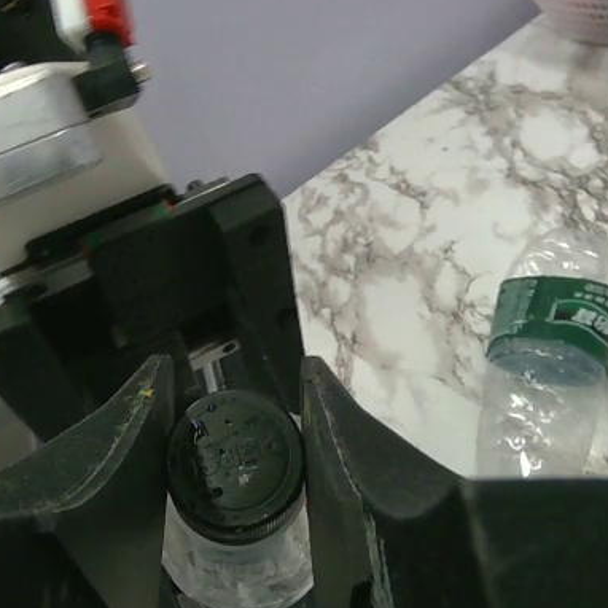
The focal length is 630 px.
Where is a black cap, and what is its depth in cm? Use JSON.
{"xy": [234, 446], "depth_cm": 12.8}
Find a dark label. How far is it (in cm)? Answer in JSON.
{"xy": [570, 311], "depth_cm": 38.3}
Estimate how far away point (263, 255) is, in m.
0.195
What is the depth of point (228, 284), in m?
0.211
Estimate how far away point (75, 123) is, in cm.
14.1
